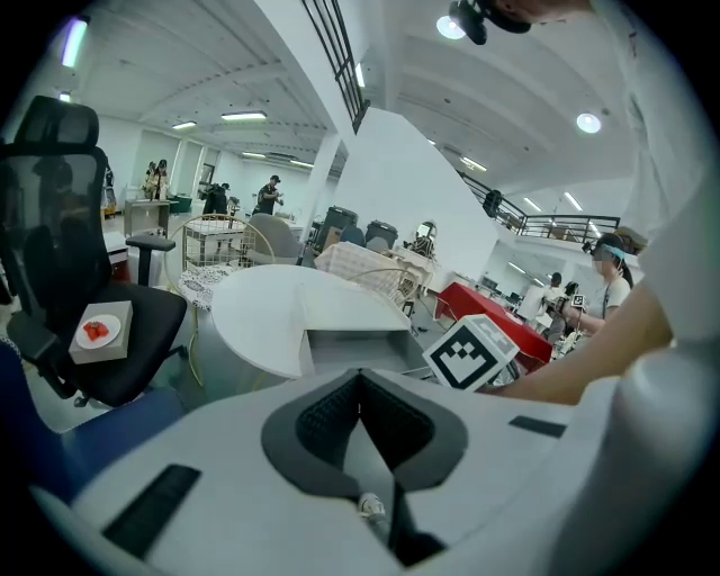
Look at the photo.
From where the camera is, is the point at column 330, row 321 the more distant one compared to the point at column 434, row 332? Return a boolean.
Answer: False
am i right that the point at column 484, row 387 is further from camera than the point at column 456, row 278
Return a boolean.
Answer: False
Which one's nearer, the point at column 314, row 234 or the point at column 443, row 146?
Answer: point at column 314, row 234
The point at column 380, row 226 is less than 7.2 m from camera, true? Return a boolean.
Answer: True
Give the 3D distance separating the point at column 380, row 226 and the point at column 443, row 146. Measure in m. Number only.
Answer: 5.72
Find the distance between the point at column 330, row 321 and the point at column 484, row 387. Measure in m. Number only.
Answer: 0.25
